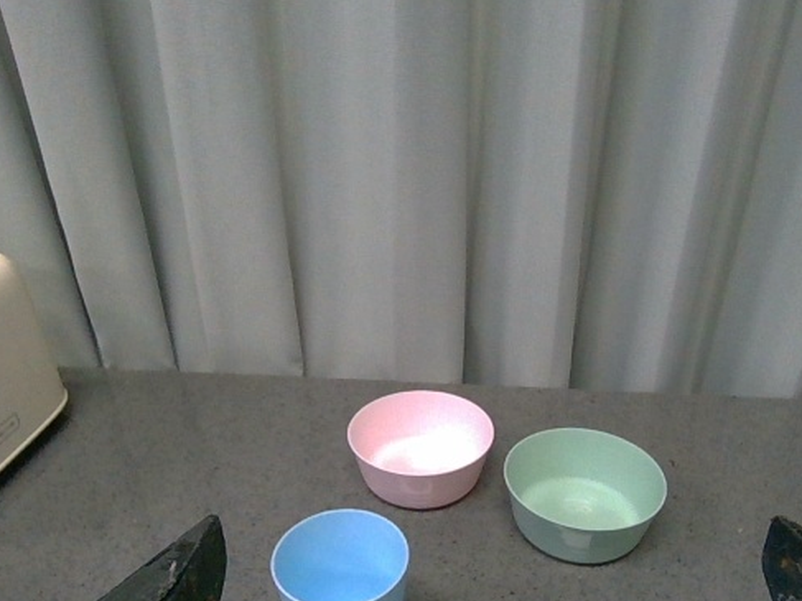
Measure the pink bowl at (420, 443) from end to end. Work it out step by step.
Real span ≈ 11.2 cm
Opposite edges: (351, 449), (488, 449)
Span in the image = 488 − 351 = 137 px
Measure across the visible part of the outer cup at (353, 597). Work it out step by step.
Real span ≈ 6.5 cm
Opposite edges: (280, 597), (402, 597)
Span in the image = 402 − 280 = 122 px
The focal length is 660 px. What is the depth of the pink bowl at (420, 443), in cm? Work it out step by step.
Depth = focal length × real span / span in the image = 660 × 11.2 / 137 = 54.0 cm
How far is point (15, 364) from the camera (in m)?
0.555
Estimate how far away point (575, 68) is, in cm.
52.5
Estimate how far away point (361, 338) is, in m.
0.679
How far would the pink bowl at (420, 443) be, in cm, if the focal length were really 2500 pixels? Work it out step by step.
Depth = focal length × real span / span in the image = 2500 × 11.2 / 137 = 204.4 cm
